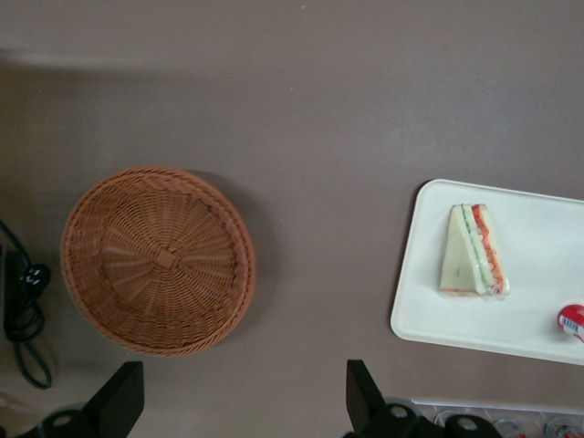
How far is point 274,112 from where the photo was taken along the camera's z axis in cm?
52.7

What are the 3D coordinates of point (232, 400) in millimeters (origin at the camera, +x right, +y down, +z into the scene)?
(-110, 311, 620)

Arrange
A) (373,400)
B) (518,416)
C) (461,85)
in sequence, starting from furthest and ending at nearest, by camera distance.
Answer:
(518,416) → (461,85) → (373,400)

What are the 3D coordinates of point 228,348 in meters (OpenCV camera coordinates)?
(-0.112, 0.212, 0.601)

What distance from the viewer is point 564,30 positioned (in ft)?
1.62

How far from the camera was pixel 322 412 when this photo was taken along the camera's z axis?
24.36 inches

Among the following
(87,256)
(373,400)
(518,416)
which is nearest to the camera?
(373,400)

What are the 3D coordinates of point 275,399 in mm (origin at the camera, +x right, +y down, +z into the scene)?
(-34, 308, 617)

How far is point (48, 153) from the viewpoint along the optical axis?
0.55m

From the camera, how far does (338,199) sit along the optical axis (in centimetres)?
54.9

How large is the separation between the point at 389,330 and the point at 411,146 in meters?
0.30

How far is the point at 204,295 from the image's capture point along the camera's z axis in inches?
22.40

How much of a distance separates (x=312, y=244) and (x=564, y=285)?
1.333 feet

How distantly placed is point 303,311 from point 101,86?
46.8 cm

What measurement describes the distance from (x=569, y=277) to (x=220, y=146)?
0.59 meters

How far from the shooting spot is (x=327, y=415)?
2.031 feet

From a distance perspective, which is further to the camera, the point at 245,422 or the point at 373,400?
the point at 245,422

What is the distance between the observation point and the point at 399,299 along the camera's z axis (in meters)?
0.57

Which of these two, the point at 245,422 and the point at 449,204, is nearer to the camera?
the point at 449,204

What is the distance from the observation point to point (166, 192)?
1.766 feet

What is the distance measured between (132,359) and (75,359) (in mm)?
103

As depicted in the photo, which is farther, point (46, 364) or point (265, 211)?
point (46, 364)

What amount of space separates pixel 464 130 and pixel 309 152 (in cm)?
23.3
